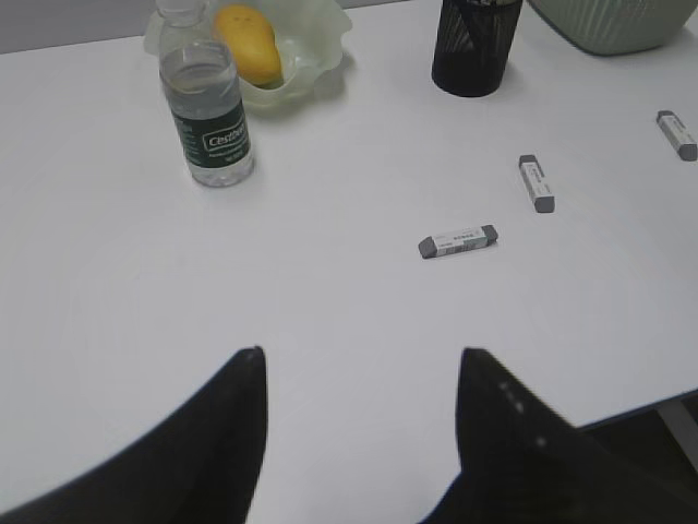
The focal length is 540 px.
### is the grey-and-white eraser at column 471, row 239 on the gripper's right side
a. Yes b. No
a

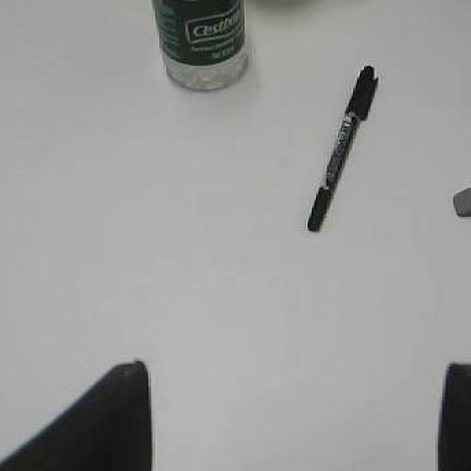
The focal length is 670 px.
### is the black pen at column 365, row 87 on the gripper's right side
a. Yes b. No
a

